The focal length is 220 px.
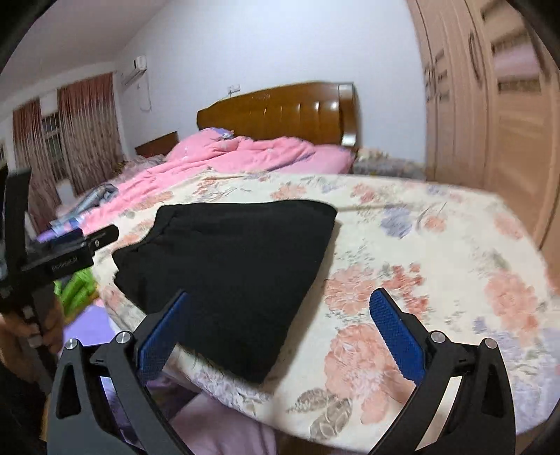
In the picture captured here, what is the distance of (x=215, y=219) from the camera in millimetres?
324

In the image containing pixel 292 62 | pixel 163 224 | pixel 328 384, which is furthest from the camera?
pixel 292 62

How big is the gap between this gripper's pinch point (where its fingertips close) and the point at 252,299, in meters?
0.078

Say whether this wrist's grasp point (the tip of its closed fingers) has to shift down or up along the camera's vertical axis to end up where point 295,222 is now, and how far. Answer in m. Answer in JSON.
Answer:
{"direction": "up", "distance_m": 0.051}

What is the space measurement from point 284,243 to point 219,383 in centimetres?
17.9

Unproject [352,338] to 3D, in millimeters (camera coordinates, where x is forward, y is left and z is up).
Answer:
(187, -70, -105)

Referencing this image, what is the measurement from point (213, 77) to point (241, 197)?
2.266 m

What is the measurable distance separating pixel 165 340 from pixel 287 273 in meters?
0.164

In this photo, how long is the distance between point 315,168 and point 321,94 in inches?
35.17

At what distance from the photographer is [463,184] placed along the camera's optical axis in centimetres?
66.0

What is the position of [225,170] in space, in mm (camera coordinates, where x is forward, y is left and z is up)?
(1046, 287, 316)

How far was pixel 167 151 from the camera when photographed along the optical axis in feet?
9.141

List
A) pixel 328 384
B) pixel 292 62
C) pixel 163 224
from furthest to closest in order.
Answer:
1. pixel 292 62
2. pixel 163 224
3. pixel 328 384

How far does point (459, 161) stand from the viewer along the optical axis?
698mm

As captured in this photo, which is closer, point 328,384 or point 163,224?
point 328,384

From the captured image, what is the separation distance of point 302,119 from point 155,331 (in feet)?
6.203

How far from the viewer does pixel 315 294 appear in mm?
245

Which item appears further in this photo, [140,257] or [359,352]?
[140,257]

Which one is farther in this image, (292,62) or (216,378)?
(292,62)

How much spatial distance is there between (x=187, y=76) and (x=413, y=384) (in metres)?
3.136

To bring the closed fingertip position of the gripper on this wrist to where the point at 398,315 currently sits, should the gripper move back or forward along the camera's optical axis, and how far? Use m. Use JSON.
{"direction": "back", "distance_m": 0.048}

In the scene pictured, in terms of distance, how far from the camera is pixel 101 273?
332mm

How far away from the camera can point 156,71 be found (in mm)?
2136

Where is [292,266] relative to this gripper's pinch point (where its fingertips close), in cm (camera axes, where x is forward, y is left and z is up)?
(10.7, -1.1, -0.1)

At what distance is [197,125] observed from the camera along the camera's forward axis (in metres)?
2.214

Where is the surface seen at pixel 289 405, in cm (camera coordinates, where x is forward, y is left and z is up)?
(14.0, -0.7, -14.7)

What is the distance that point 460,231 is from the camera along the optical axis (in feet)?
0.938
